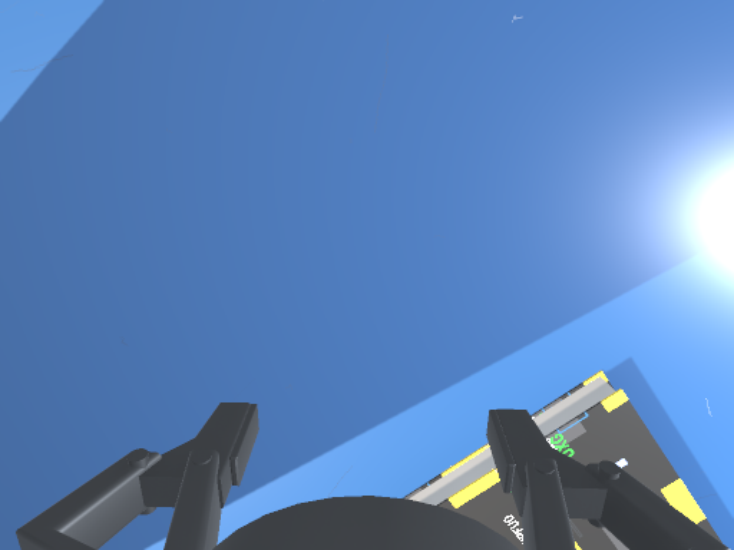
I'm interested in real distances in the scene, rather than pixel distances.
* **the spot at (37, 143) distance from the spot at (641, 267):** 24 cm
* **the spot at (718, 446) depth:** 24 cm
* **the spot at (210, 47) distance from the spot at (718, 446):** 28 cm
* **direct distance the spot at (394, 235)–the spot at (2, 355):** 17 cm
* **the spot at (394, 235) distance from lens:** 20 cm
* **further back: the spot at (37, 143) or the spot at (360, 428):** the spot at (360, 428)
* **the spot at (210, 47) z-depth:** 18 cm
